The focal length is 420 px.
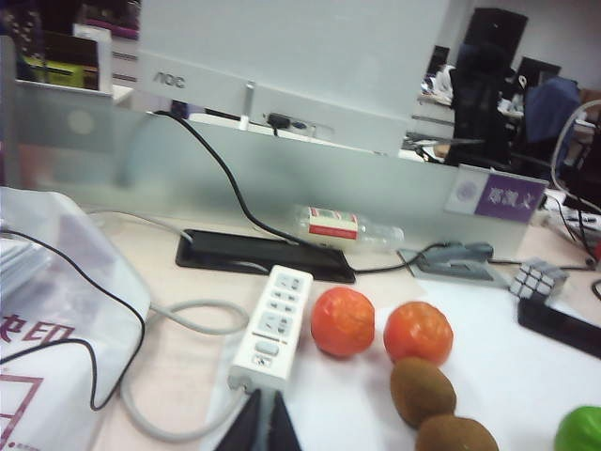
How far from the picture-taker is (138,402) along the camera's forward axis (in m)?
0.37

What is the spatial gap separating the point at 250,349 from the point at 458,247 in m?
0.45

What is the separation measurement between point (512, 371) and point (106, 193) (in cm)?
62.6

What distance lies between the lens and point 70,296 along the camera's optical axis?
42.2cm

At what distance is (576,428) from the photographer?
1.255 feet

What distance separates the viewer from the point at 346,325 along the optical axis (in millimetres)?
448

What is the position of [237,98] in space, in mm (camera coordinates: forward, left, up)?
(813, 137, 245)

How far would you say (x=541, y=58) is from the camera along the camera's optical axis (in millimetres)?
5175

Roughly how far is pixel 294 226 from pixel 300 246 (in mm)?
34

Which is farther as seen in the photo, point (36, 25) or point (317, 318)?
point (36, 25)

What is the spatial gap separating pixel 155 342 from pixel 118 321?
0.05m

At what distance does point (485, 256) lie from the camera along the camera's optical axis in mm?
720

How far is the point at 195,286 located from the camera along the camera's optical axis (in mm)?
542

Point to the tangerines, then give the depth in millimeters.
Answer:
[342,321], 449 millimeters

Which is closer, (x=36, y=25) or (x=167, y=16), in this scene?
(x=36, y=25)

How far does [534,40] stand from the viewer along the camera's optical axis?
5.13m

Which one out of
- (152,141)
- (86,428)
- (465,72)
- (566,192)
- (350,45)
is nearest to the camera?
(86,428)

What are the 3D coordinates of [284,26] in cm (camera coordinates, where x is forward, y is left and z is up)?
(76.0, 4.4, 35.5)
